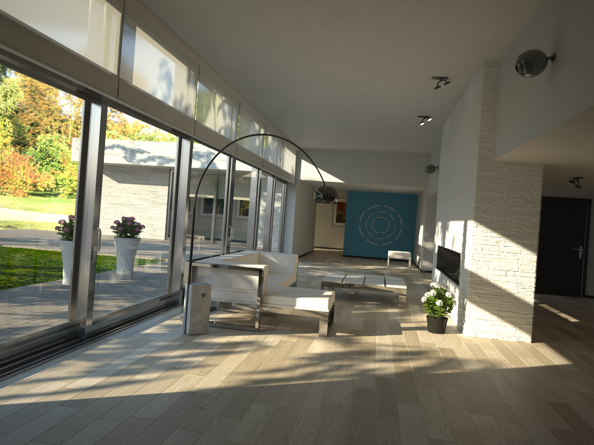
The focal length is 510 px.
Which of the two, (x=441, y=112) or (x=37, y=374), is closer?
(x=37, y=374)

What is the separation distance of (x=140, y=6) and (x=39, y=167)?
182 centimetres

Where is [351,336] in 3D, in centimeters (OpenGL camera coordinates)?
(56, -124, -529)

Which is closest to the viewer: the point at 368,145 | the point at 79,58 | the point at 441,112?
the point at 79,58

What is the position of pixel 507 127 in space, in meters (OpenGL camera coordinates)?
(2.07, 0.87, -5.05)

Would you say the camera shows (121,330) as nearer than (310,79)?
Yes

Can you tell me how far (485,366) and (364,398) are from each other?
1587mm

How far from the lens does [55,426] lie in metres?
2.69

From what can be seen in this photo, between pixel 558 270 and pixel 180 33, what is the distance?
8584 millimetres

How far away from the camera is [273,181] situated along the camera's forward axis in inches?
466

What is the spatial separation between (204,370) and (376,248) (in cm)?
1346

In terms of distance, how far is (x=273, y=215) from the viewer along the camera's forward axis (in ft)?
39.1

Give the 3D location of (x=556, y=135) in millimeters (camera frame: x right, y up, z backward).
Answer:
(2010, 620, -3983)

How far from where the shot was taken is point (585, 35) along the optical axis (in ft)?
10.5

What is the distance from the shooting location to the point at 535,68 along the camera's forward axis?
3714 millimetres

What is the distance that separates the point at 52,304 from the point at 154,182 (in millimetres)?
1900

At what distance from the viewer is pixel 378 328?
576 cm

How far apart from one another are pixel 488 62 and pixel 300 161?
8.38 metres

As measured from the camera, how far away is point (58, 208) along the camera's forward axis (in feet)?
13.6

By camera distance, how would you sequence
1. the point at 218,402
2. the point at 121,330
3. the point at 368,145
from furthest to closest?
the point at 368,145 → the point at 121,330 → the point at 218,402

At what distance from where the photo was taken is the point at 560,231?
10.3 metres

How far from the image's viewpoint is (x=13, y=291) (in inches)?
146

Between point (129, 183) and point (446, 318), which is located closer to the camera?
point (129, 183)
